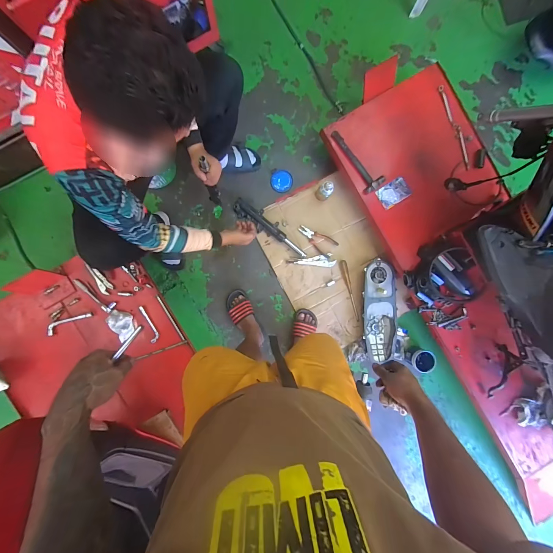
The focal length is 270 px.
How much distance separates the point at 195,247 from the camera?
2.966ft

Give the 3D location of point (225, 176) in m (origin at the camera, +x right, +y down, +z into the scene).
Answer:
(-0.237, -0.467, 1.263)

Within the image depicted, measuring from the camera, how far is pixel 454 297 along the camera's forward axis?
1.25 meters

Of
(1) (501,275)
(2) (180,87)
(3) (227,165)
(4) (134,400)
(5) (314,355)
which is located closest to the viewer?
(2) (180,87)

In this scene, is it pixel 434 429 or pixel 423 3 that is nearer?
pixel 434 429

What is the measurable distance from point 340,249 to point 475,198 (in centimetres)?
64.1

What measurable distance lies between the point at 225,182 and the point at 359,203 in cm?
63.7

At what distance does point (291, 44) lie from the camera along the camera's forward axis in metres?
1.28

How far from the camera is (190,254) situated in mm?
1309

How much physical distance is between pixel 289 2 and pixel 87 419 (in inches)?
69.50

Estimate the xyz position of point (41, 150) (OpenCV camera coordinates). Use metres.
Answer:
(-0.479, -0.258, 0.549)

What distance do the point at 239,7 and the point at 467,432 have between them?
235.4cm

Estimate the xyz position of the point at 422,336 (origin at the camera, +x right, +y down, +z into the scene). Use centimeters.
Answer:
(75.2, 31.2, 138.9)

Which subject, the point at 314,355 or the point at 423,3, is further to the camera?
the point at 423,3

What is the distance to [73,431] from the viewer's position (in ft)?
1.17

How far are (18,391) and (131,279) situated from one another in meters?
0.67

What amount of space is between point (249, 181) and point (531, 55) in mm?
1483

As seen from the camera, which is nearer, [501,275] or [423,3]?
[501,275]

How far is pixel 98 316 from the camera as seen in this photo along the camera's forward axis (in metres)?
1.19

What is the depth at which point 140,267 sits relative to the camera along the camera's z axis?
1165 mm

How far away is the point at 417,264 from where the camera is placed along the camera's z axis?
120.5 centimetres

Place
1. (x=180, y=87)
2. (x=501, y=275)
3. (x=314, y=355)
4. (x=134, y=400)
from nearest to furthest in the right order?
1. (x=180, y=87)
2. (x=314, y=355)
3. (x=501, y=275)
4. (x=134, y=400)

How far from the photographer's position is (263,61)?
4.186 ft
